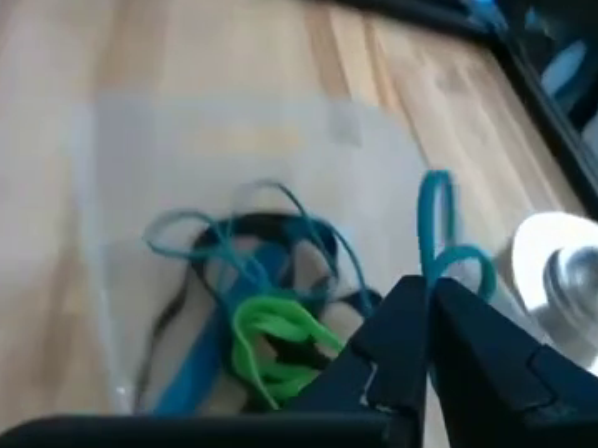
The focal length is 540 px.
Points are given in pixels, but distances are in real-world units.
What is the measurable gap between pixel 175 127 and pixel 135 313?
12.9 centimetres

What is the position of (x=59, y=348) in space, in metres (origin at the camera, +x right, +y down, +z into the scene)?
(-0.091, 0.048, 0.229)

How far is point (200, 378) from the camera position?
0.713ft

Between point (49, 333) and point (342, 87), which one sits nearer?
point (49, 333)

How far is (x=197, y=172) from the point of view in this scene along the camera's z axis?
0.31m

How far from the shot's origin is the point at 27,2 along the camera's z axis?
37.3 centimetres

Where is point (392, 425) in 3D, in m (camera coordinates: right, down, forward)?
(0.006, 0.013, 0.035)

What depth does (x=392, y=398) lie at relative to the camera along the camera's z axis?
6.0 cm

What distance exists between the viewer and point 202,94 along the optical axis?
1.186ft

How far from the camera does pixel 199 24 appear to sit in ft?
1.37

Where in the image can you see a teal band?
(438, 233)

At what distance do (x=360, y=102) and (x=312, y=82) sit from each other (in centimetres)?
3.9

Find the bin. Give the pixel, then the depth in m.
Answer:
[125, 202], 0.286 m

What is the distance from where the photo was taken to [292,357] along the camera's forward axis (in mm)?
216

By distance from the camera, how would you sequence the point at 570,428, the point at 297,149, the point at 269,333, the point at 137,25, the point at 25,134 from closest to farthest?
the point at 570,428, the point at 269,333, the point at 25,134, the point at 297,149, the point at 137,25

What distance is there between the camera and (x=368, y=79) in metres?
0.44

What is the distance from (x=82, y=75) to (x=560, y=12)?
101.2 centimetres

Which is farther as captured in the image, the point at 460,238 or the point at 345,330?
the point at 460,238

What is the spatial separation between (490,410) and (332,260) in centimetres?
19.4
